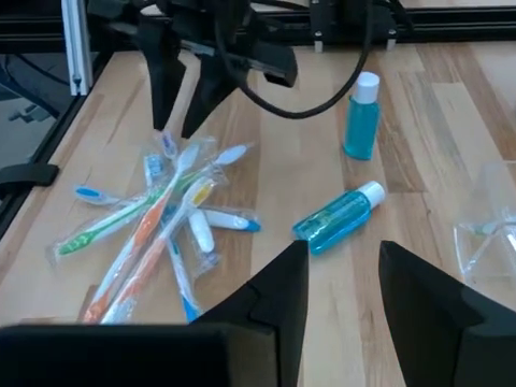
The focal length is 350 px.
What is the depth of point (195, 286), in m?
0.286
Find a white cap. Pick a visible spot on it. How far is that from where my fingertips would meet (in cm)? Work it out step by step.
Where the fingertips would meet: at (344, 253), depth ≈ 10.9 cm
White cap: at (369, 80), depth ≈ 31.4 cm
Forward = object depth - fingertip depth = 31.4 - 10.9 = 20.5 cm
Right of the fingertips ≈ 4.3 cm
Down from the fingertips ≈ -12.2 cm
Total distance = sqrt(forward^2 + right^2 + down^2) = sqrt(20.5^2 + 4.3^2 + (-12.2)^2) = 24.2 cm
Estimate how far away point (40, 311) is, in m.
0.276
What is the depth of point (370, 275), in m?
0.293
